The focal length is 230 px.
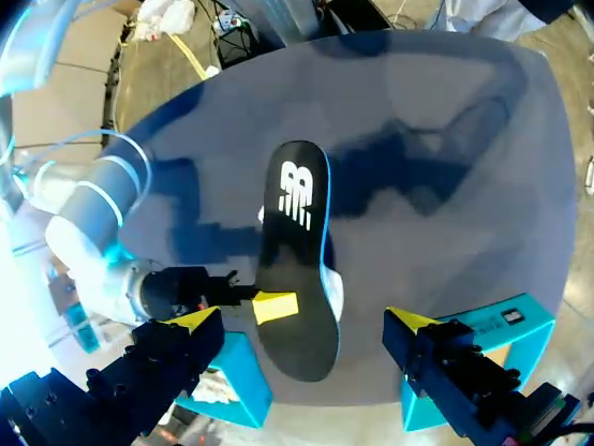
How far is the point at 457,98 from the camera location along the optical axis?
31.5 centimetres

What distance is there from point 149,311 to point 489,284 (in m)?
0.635

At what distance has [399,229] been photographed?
401mm

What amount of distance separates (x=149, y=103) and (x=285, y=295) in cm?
191.6

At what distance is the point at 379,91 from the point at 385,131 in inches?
3.20

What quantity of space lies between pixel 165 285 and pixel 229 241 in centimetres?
28.5

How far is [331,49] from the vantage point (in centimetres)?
35.6

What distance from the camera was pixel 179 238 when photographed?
531 millimetres

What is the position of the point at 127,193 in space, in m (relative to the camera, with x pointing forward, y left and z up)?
(0.262, 0.249, 0.043)

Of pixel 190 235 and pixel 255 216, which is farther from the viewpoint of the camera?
pixel 190 235

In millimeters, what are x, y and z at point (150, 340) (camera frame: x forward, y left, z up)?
(60, 52, -41)

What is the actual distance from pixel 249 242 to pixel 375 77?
0.428 m

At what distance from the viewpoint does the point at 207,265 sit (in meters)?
0.524

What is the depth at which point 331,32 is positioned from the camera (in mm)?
687

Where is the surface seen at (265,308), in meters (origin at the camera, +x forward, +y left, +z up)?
(0.195, 0.029, -0.077)

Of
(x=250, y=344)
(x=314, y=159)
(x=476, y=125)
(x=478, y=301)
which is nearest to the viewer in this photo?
(x=314, y=159)

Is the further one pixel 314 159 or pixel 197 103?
pixel 197 103

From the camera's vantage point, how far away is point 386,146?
37.6 centimetres

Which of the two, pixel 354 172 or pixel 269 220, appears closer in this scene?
pixel 269 220

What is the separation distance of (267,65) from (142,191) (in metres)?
0.473

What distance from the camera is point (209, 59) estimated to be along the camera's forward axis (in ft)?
3.812

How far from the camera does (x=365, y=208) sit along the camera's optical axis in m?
0.409

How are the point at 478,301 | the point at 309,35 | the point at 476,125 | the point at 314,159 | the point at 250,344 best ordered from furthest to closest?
the point at 309,35
the point at 250,344
the point at 478,301
the point at 476,125
the point at 314,159
